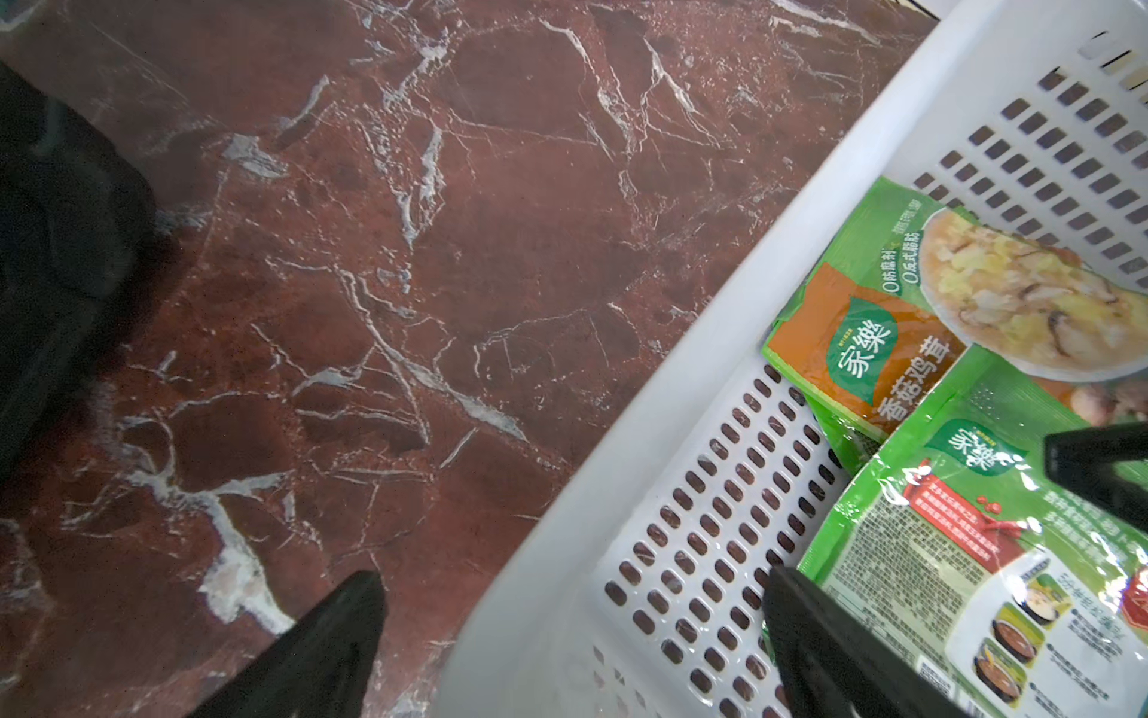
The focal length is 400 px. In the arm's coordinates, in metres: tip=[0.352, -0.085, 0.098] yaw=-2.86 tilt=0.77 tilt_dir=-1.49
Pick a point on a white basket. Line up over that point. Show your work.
White basket: at (1006, 121)
Where the gripper would land: (536, 537)
Gap right in the picture ≈ 0.217 m
Gap up in the picture ≈ 0.179 m
Picture right, in the arm's axes = (cos(yaw), sin(yaw)) = (cos(-2.86), sin(-2.86)) = (-0.961, -0.278)
Picture up, in the arm's axes = (-sin(yaw), cos(yaw)) = (0.278, -0.961)
Move = gap right · picture right + gap up · picture up = 0.217 · (-0.961, -0.278) + 0.179 · (0.278, -0.961) = (-0.159, -0.232) m
New position = tip + move = (0.352, -0.085) + (-0.159, -0.232) = (0.193, -0.317) m
Length of the move = √((-0.159)² + (-0.232)²) = 0.281 m
Lined up before the move (within 0.02 m)? 0.281 ≥ 0.02, so no
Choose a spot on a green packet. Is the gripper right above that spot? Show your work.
Green packet: at (982, 569)
Where the gripper would land: (536, 537)
Gap right in the picture ≈ 0.182 m
Gap up in the picture ≈ -0.012 m
Picture right, in the arm's axes = (cos(yaw), sin(yaw)) = (cos(-2.86), sin(-2.86)) = (-0.961, -0.278)
Picture up, in the arm's axes = (-sin(yaw), cos(yaw)) = (0.278, -0.961)
Move = gap right · picture right + gap up · picture up = 0.182 · (-0.961, -0.278) + (-0.012) · (0.278, -0.961) = (-0.178, -0.039) m
New position = tip + move = (0.352, -0.085) + (-0.178, -0.039) = (0.174, -0.124) m
Length of the move = √((-0.178)² + (-0.039)²) = 0.182 m
Lined up (within 0.02 m)? 0.182 ≥ 0.02, so no
